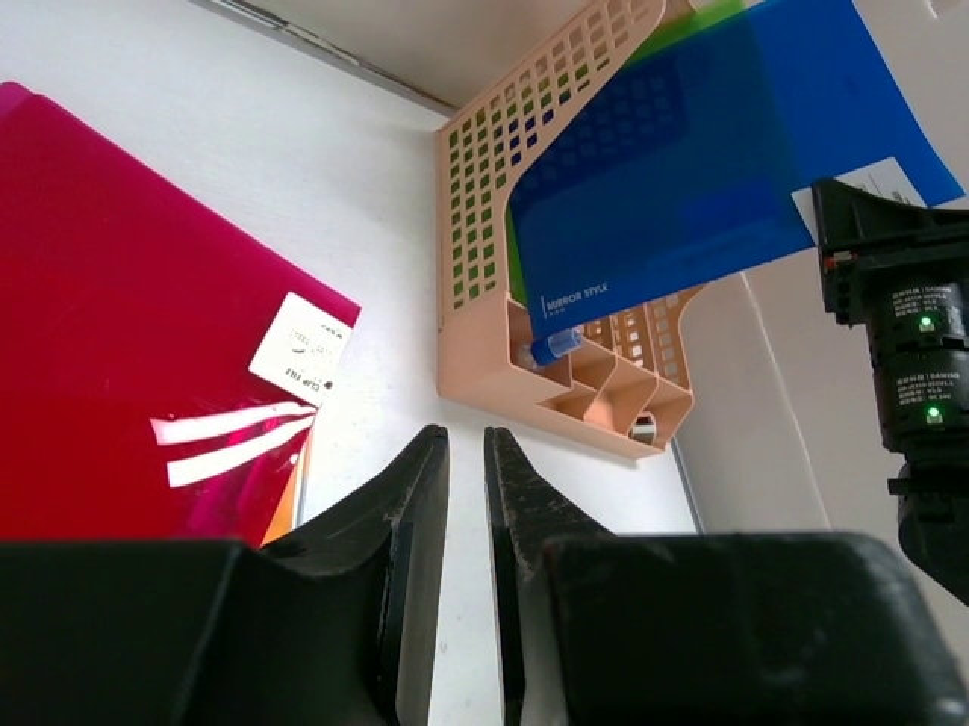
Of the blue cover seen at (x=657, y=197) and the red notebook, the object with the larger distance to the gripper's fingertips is the blue cover.
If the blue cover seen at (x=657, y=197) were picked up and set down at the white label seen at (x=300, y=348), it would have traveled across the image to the left.
